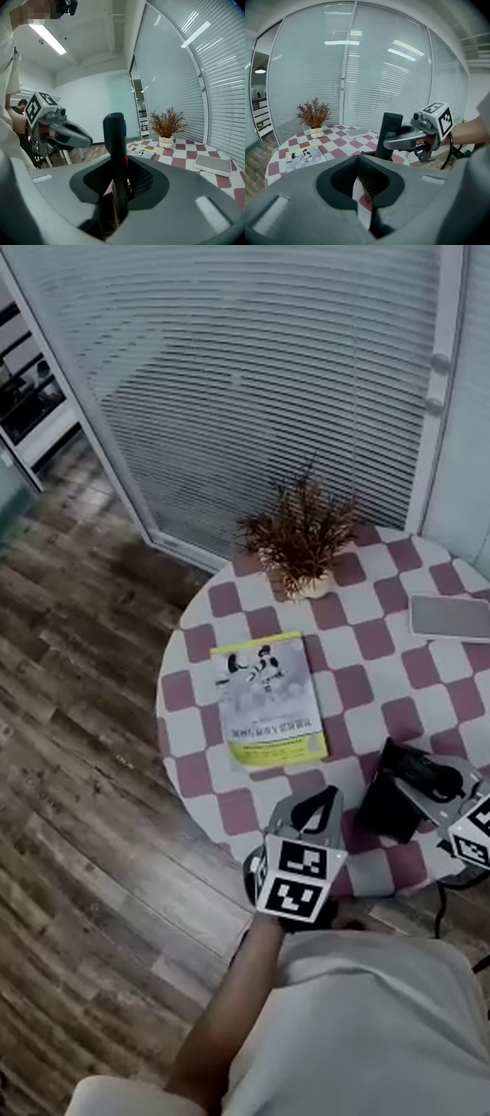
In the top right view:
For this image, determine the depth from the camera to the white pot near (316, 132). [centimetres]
41.6cm from the camera.
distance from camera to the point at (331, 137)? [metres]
Estimated at 0.493m.
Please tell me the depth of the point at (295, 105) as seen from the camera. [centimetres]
Somewhere near 53.8cm.
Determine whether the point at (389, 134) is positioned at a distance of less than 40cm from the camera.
Yes
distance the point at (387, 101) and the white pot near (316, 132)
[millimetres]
I get 703mm.
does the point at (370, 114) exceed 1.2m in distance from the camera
No
